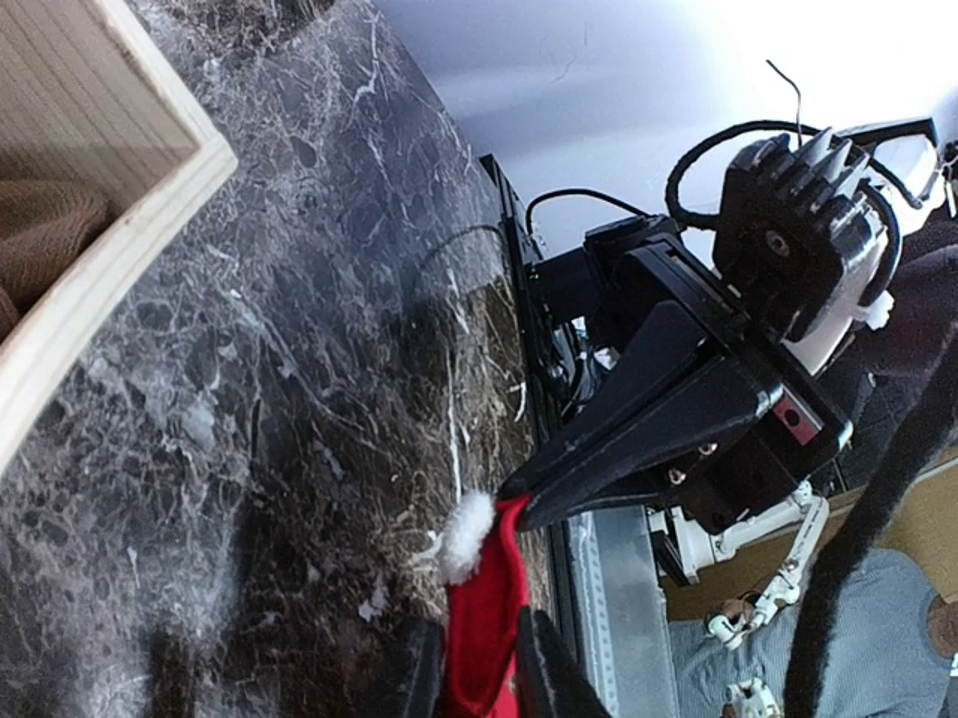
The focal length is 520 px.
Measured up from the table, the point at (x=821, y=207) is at 0.144 metres.
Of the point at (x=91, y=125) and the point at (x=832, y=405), the point at (x=832, y=405) is higher.
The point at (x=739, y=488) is 0.115 metres above the table.
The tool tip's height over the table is 0.055 metres.
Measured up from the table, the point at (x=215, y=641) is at 0.000 metres.
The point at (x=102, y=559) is 0.000 metres above the table.
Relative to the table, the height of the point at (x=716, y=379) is 0.115 metres.
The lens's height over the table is 0.102 metres.
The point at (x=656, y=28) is 0.243 metres above the table.
